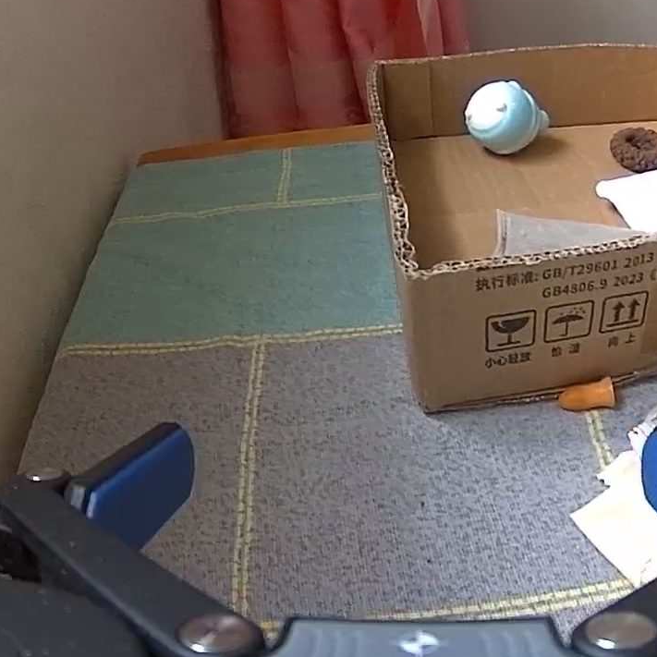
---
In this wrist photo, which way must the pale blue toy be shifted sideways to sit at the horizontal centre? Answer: left
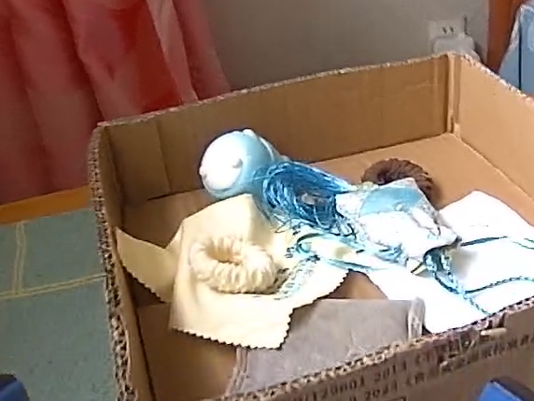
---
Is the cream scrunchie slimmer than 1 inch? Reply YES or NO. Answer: NO
